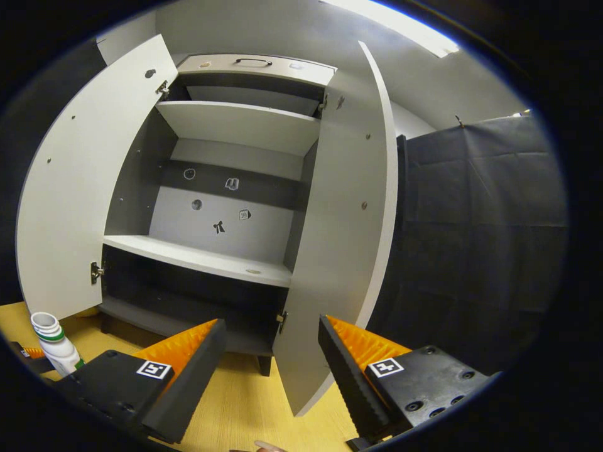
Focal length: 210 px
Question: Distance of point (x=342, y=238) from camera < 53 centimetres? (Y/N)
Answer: Y

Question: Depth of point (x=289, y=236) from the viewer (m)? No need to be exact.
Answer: 0.66 metres from the camera.

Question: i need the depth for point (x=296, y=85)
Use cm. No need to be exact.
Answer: Close to 48 centimetres.

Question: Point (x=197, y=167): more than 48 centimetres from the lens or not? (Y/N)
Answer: Y

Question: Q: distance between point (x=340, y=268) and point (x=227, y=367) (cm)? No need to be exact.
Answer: Around 58 centimetres, point to point.

